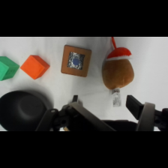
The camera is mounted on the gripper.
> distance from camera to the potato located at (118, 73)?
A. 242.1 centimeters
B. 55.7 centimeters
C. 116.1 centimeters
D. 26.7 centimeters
D
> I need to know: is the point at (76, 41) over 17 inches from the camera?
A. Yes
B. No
B
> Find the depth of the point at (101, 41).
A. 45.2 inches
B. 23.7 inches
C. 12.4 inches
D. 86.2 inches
C
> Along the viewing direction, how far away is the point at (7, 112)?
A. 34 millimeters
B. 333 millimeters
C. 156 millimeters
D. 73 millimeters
B
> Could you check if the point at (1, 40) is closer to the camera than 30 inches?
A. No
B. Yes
B
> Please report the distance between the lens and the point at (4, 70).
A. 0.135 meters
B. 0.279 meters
B
